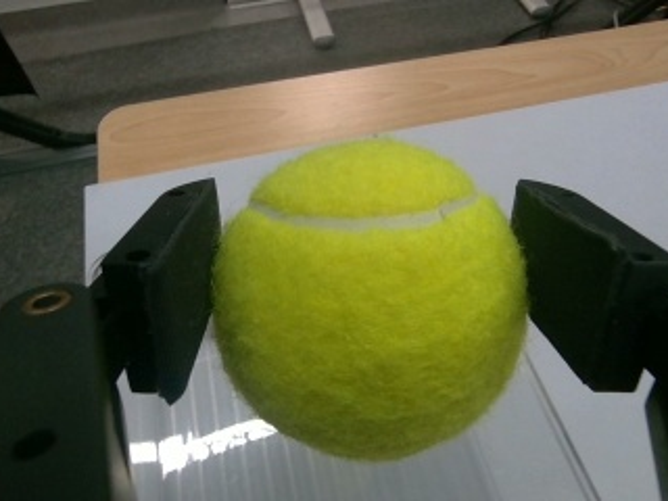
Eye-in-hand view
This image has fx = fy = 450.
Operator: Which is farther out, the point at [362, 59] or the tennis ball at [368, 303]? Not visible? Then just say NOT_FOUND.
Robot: the point at [362, 59]
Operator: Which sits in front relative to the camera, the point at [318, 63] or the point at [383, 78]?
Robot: the point at [383, 78]
